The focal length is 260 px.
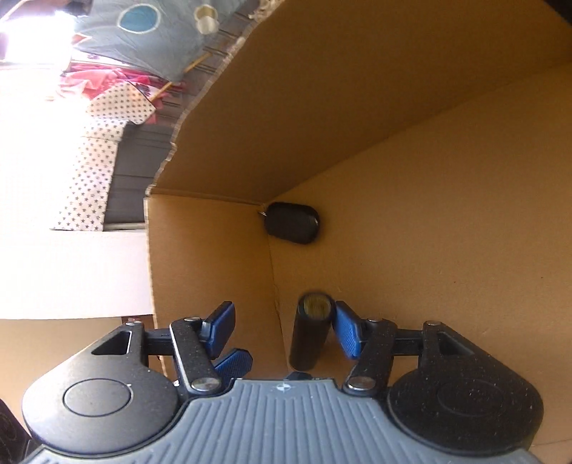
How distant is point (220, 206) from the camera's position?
0.212 m

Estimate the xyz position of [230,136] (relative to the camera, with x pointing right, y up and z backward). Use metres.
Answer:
(-0.029, 0.058, -0.134)

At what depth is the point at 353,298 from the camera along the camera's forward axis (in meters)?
0.172

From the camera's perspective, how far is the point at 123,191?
2.792ft

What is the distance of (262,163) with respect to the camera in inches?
6.58

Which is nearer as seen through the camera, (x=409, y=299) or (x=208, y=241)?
(x=409, y=299)

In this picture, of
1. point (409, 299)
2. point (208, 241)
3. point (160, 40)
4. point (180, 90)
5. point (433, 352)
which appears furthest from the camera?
point (180, 90)

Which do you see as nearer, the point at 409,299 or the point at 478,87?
the point at 478,87

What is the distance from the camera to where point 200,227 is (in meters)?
0.197

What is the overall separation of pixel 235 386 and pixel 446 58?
0.466 feet

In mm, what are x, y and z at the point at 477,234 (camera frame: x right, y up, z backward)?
(98, 4, -110)

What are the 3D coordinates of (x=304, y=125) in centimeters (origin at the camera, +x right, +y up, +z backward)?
(1.1, 6.3, -13.2)

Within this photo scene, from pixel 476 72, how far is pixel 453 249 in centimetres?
9.3

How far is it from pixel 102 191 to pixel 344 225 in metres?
0.934

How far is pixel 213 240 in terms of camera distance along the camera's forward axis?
20.3cm

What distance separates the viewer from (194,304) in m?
0.182

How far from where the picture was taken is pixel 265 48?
79 millimetres

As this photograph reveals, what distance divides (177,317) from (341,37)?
187 millimetres

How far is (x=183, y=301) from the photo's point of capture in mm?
177

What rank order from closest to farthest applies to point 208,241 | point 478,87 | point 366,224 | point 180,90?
point 478,87
point 366,224
point 208,241
point 180,90

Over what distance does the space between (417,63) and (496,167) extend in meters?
0.066

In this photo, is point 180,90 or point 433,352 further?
point 180,90

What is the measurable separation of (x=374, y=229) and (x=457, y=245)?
55 millimetres
